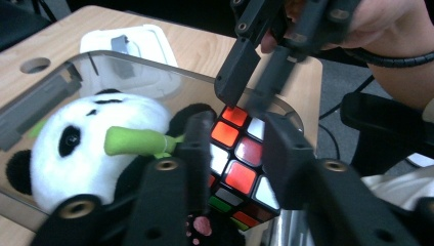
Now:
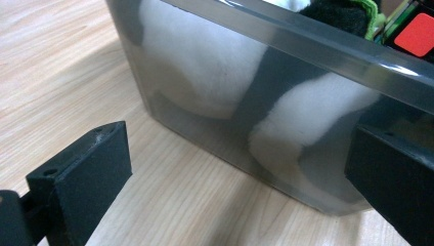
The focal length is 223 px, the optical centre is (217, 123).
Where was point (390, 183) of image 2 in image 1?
on the gripper
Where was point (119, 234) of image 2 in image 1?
out of view
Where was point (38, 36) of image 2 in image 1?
out of view
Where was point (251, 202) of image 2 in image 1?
out of view
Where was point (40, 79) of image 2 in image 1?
out of view
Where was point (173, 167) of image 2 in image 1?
out of view
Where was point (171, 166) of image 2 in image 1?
out of view
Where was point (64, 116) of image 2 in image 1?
out of view
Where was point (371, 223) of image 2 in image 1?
out of view
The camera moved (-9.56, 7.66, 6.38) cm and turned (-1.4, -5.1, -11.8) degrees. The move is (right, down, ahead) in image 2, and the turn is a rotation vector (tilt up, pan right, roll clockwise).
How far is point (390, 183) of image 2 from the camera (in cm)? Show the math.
Same point in image 1: it moves with the camera, so can't triangulate
Estimated depth: about 7.1 cm
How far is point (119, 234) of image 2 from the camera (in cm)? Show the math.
Same point in image 1: out of view, so can't triangulate
Estimated depth: about 14.2 cm
